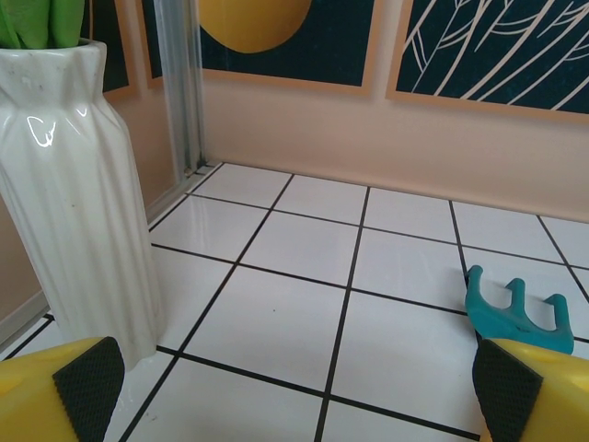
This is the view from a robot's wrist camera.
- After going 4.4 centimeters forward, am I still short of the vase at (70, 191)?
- yes
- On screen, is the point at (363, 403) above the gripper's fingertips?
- No.
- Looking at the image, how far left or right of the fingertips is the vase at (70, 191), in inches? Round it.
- My estimate is 4 inches left.
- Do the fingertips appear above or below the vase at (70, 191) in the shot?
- In the shot, the fingertips are below the vase at (70, 191).
